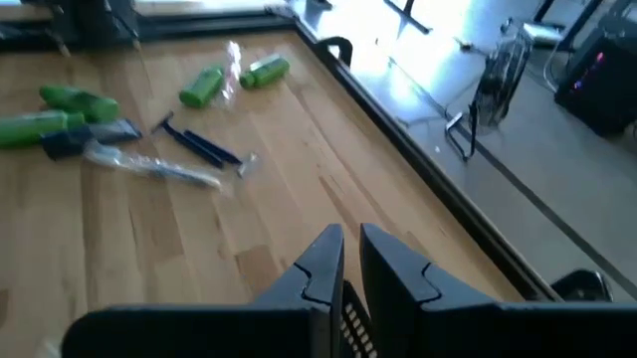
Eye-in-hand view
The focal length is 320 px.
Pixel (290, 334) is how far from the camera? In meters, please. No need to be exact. The camera is 0.03 m from pixel (290, 334).
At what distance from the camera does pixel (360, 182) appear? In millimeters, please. 434 mm.
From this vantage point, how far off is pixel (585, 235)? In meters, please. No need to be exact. Somewhere near 1.60 m.
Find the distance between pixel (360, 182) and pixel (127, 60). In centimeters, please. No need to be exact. About 45 cm, straight-line.
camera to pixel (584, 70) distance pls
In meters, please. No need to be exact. The camera is 2.29 m from pixel (584, 70).
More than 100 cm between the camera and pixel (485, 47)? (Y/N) Y
